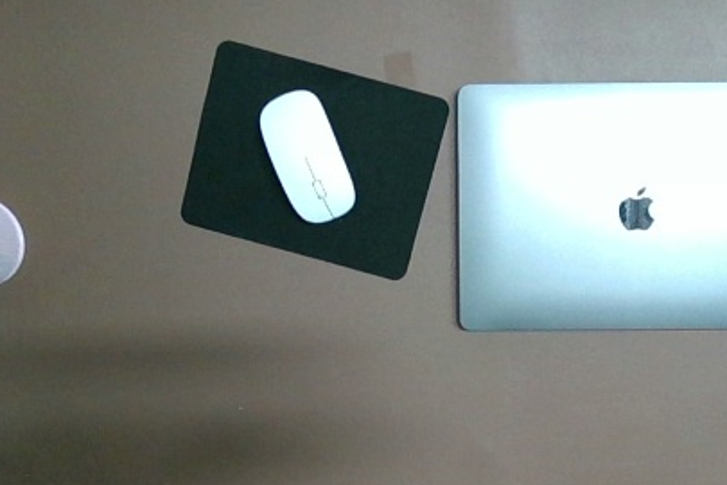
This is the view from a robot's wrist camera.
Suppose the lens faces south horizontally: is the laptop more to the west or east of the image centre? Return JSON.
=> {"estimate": "west"}
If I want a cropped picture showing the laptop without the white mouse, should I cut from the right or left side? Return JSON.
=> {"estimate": "left"}
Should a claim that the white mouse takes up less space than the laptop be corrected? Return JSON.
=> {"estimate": "no"}
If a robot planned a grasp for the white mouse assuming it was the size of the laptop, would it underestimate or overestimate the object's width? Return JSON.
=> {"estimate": "overestimate"}
